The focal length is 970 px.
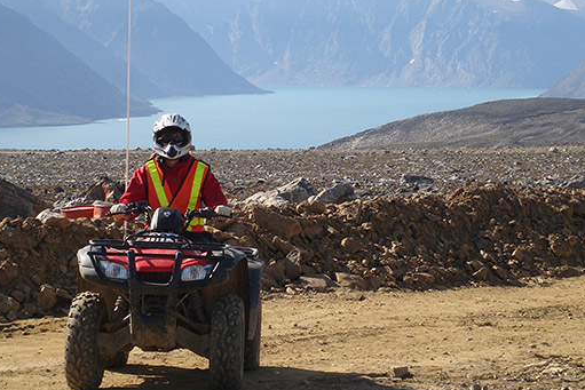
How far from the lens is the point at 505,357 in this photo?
844 centimetres

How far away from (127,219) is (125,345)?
124 centimetres

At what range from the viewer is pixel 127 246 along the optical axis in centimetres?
688

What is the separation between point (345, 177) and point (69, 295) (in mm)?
23317

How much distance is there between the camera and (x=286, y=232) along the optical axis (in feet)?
43.5

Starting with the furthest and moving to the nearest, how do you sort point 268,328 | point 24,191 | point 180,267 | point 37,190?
point 37,190 > point 24,191 > point 268,328 > point 180,267

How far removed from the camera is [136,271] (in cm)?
664

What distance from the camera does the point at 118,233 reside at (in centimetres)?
1251

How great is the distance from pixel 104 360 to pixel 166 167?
1520mm

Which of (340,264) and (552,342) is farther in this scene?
(340,264)

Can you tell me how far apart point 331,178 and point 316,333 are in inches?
933

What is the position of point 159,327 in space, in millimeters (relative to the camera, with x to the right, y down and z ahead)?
(-900, 901, 6653)

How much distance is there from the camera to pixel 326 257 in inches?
522

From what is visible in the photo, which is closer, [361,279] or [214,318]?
[214,318]

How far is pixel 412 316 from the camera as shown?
1088cm

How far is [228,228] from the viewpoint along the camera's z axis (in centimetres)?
1297

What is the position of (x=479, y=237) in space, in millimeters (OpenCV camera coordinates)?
(2782, 632, 14424)

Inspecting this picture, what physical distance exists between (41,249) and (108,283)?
5.36 m

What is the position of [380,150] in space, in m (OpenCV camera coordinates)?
(5.12, -2.59, 56.29)

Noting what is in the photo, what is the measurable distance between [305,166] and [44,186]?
12.2 meters

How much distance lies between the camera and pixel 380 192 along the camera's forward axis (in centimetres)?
2758

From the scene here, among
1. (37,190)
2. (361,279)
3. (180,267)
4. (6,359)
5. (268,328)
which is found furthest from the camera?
(37,190)

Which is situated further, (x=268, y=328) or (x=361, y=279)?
(x=361, y=279)
